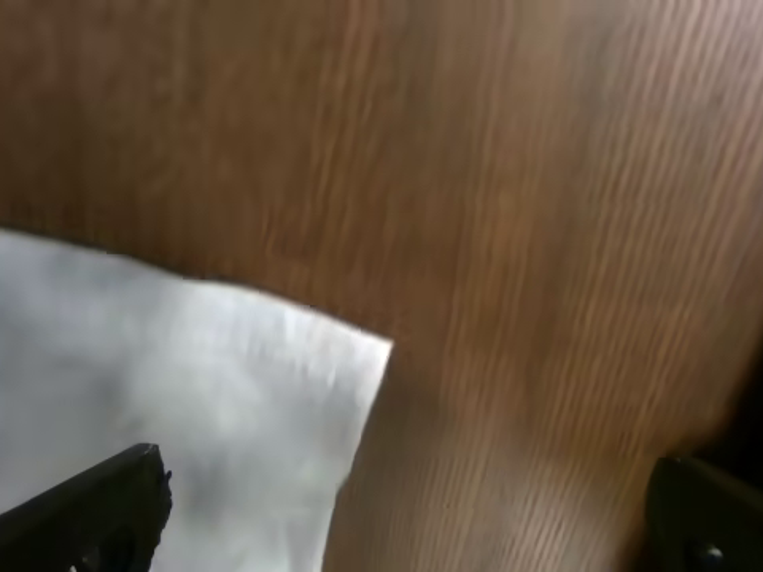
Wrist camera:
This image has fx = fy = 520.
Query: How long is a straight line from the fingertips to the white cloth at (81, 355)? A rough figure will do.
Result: The white cloth lies roughly 0.11 meters from the fingertips.
